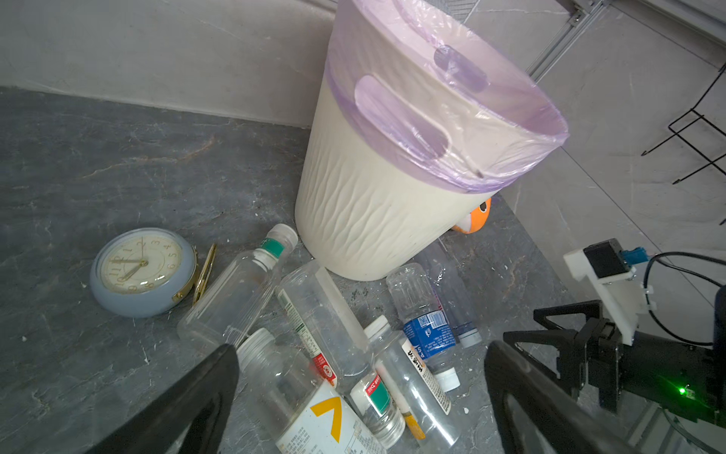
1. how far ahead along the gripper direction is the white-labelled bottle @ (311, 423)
6.6 centimetres.
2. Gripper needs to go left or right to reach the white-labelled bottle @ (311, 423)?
Left.
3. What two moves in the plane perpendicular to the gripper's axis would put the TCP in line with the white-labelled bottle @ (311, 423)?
Left by 4.5 centimetres; down by 17.3 centimetres.
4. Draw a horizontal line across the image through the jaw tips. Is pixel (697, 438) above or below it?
Below.
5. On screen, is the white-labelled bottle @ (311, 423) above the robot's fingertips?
No.
